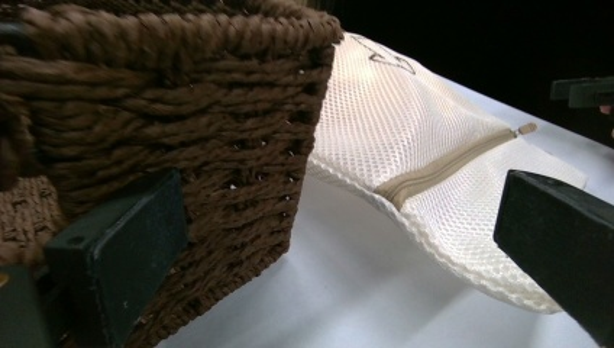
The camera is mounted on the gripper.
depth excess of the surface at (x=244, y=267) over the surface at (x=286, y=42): 5.5 cm
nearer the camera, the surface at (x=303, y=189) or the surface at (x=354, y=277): the surface at (x=354, y=277)
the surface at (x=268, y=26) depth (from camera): 8.8 cm
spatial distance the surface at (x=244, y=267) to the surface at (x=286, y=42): 10.2 cm
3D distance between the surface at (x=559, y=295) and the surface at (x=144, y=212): 9.5 cm
